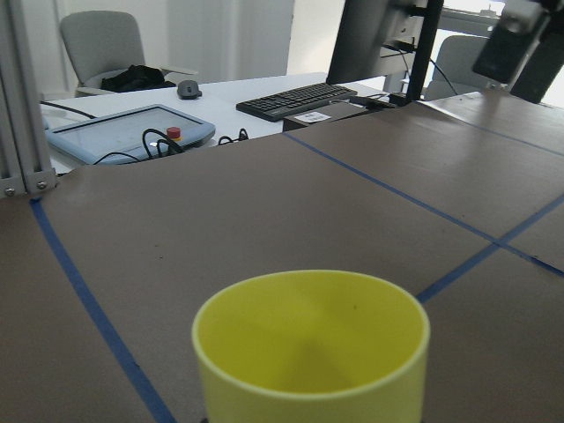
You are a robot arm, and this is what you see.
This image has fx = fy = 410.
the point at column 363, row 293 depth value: 15.5 cm
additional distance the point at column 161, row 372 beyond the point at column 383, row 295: 14.0 cm
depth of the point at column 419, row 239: 46.6 cm
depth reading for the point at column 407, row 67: 105.2 cm
